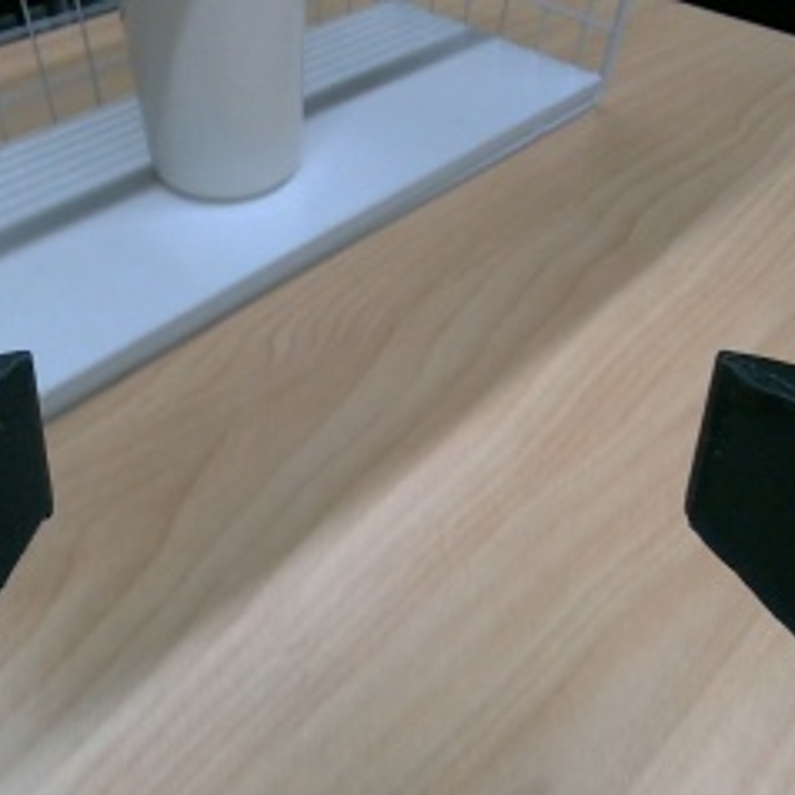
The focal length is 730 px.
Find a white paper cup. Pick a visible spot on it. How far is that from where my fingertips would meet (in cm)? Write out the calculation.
Where the fingertips would meet: pixel (382, 414), depth ≈ 11.2 cm
White paper cup: pixel (215, 48), depth ≈ 25.3 cm
Forward = object depth - fingertip depth = 25.3 - 11.2 = 14.1 cm
Right of the fingertips ≈ -4.6 cm
Down from the fingertips ≈ -12.6 cm
Total distance = √(forward² + right² + down²) = √(14.1² + (-4.6)² + (-12.6)²) = 19.5 cm
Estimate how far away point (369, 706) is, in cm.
18.4
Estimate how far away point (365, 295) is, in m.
0.29
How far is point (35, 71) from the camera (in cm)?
41.4
